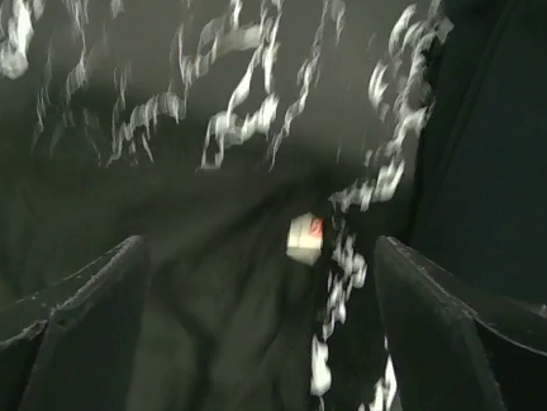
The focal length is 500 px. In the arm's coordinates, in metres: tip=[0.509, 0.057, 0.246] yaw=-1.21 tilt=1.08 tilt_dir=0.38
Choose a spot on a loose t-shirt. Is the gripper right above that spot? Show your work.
Loose t-shirt: pixel (212, 369)
Going straight down, the gripper lands at: (279, 272)
Gap right in the image ≈ -0.051 m
Gap up in the image ≈ -0.070 m
Image right, in the arm's axes = (cos(yaw), sin(yaw)) = (cos(-1.21), sin(-1.21)) = (0.353, -0.936)
Image up, in the arm's axes = (-sin(yaw), cos(yaw)) = (0.936, 0.353)
Move = gap right · image right + gap up · image up = -0.051 · (0.353, -0.936) + (-0.070) · (0.936, 0.353) = (-0.084, 0.023) m
Target = tip + move = (0.509, 0.057) + (-0.084, 0.023) = (0.425, 0.080) m
Length of the move = √((-0.084)² + 0.023²) = 0.087 m
Lined up (within 0.02 m)? 0.087 ≥ 0.02, so no
